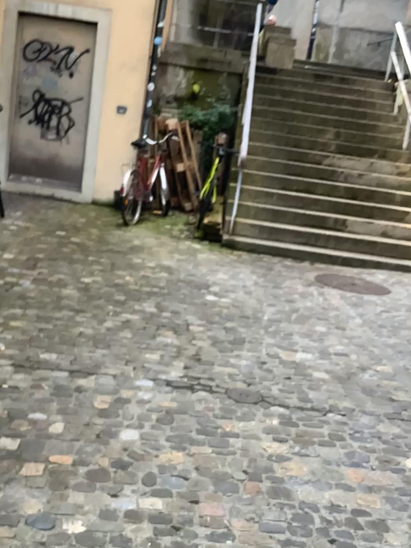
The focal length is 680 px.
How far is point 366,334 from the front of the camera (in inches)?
188

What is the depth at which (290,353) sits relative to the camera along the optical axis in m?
4.21

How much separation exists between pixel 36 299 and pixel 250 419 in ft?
6.17

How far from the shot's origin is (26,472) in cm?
259

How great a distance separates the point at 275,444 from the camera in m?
3.08

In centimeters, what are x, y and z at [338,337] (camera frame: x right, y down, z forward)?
(90, 43, 463)

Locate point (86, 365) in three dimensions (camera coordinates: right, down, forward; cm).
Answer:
(-64, 50, 361)

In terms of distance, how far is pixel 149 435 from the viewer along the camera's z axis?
9.87 feet

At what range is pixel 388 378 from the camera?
4.03 metres

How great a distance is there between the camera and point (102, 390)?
3.35 meters

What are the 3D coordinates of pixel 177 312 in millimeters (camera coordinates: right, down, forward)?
(-192, 267, 4666)

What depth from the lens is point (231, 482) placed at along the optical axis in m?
2.73

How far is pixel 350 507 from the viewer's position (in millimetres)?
2659
